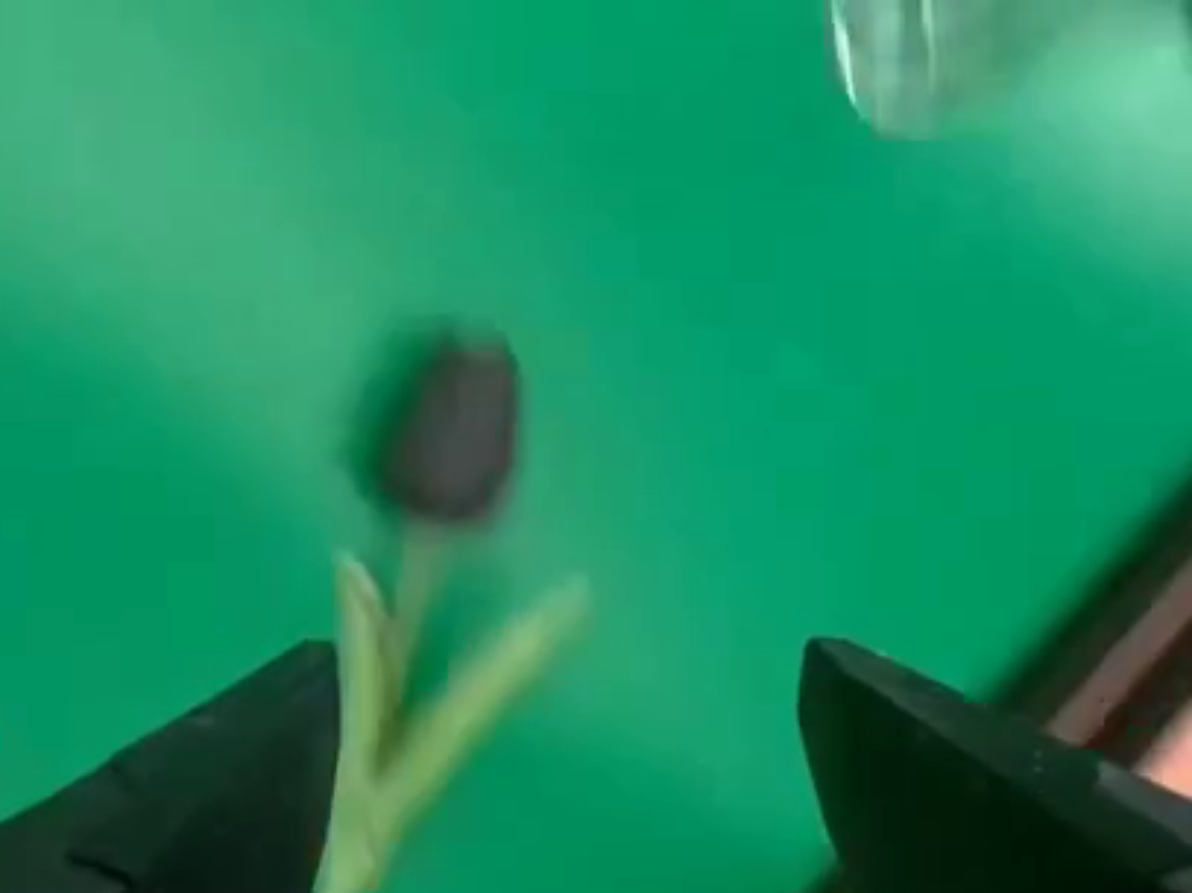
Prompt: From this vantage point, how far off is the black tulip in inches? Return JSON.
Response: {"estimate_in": 9.1}

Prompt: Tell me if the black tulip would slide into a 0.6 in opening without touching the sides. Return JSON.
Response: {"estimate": false}

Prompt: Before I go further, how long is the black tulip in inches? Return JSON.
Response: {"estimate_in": 1.8}

